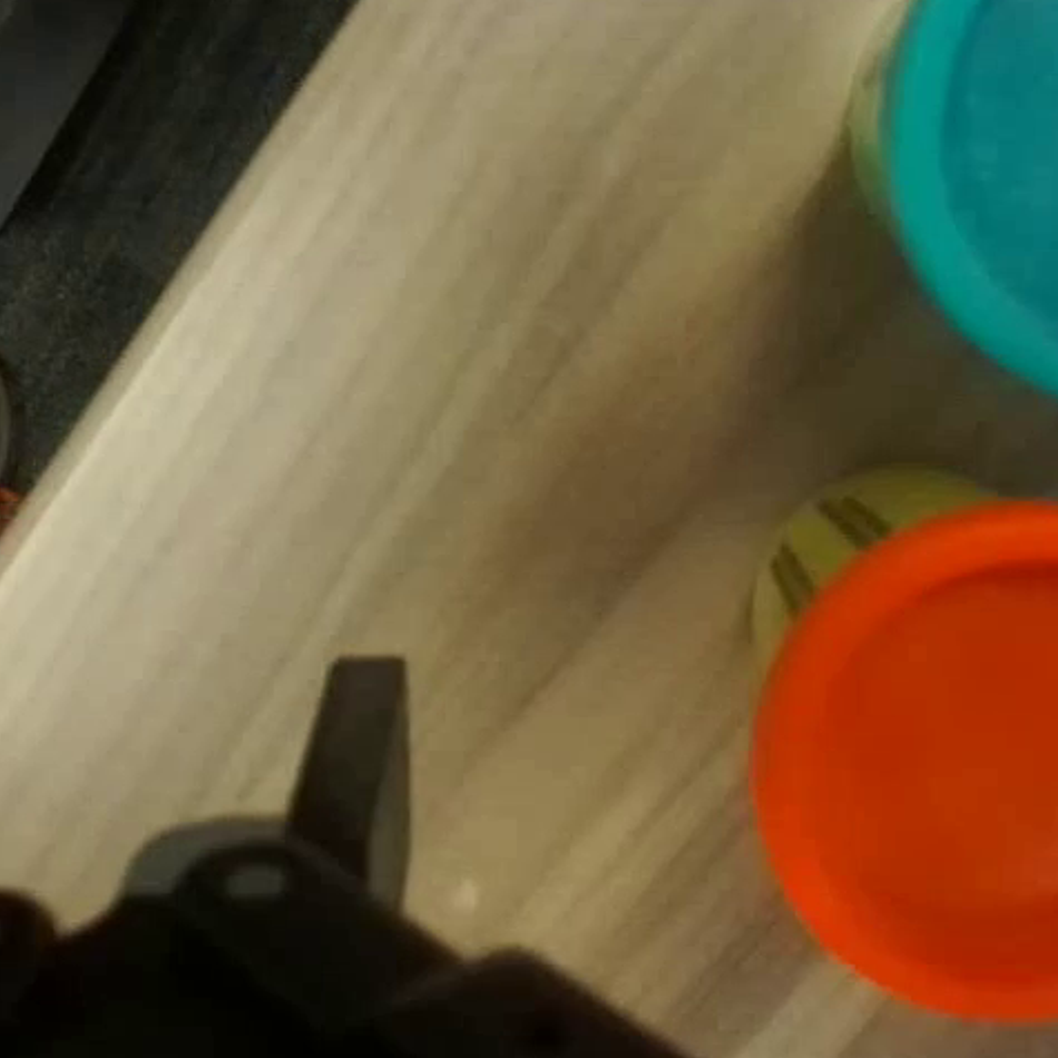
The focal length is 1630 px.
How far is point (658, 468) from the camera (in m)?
0.205
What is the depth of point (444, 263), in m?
0.199
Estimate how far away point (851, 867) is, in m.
0.159
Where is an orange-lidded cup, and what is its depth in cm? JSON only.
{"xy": [1027, 765], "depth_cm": 15.8}
